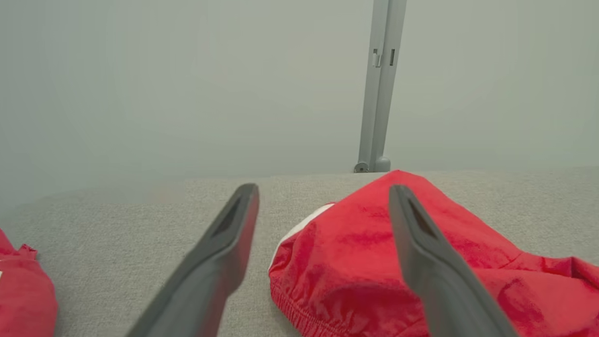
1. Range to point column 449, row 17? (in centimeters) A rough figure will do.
68 centimeters, roughly.
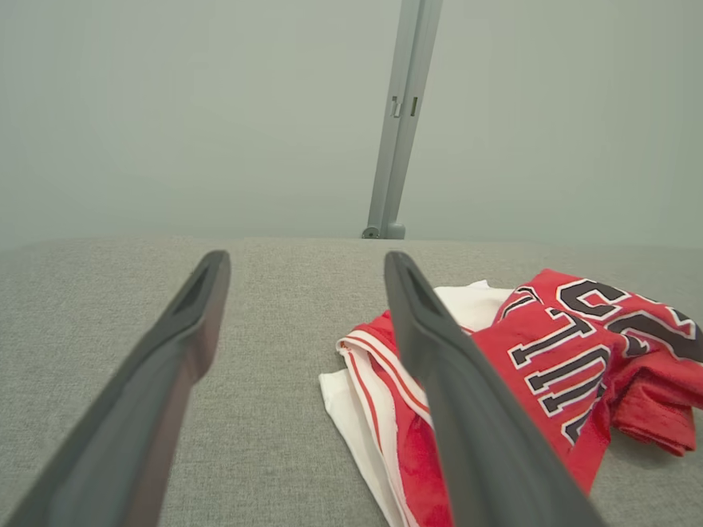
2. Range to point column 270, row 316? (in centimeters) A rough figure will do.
34 centimeters, roughly.
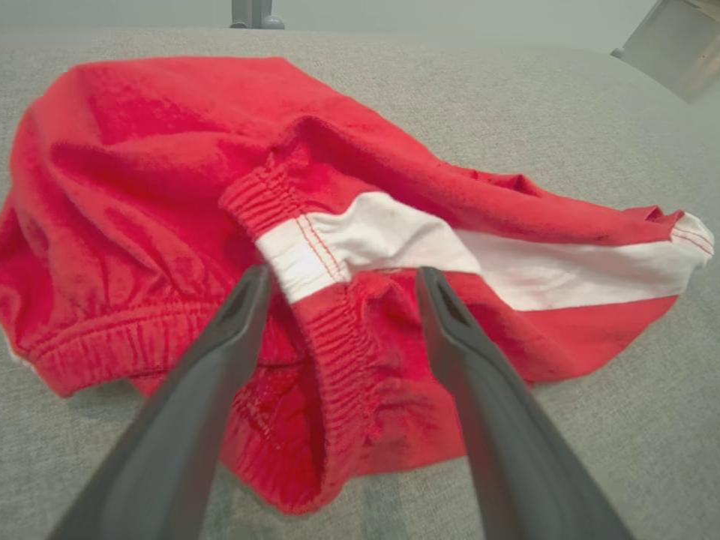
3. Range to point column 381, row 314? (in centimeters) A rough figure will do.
13 centimeters, roughly.
